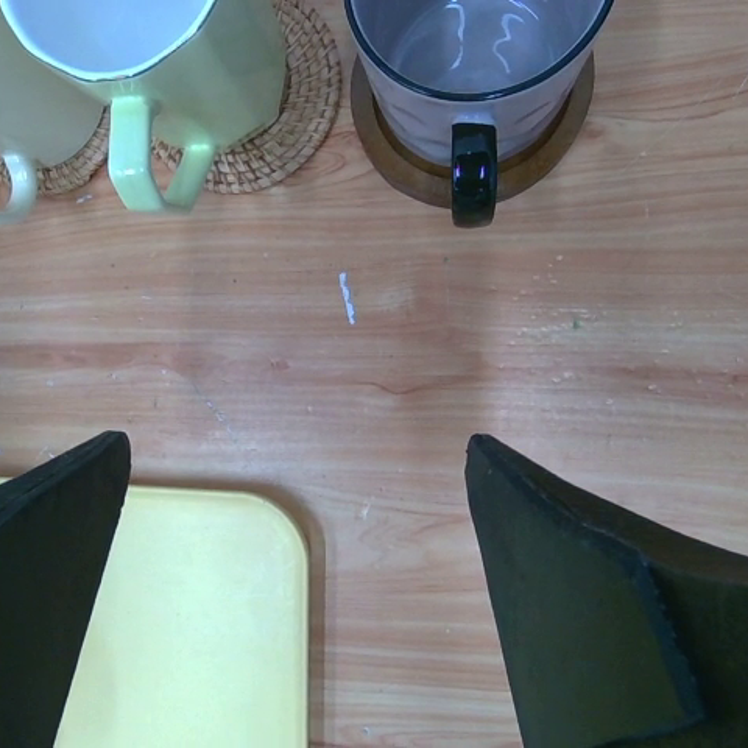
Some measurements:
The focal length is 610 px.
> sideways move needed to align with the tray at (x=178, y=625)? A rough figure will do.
For the tray at (x=178, y=625): 69 millimeters left.
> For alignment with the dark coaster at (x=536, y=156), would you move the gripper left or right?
Looks like right.
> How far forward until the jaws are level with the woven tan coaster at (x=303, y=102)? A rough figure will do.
The woven tan coaster at (x=303, y=102): 212 millimeters.
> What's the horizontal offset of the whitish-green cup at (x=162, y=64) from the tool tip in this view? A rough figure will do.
Looks like 45 millimeters left.
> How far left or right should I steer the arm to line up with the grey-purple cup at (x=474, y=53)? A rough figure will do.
That's 77 millimeters right.
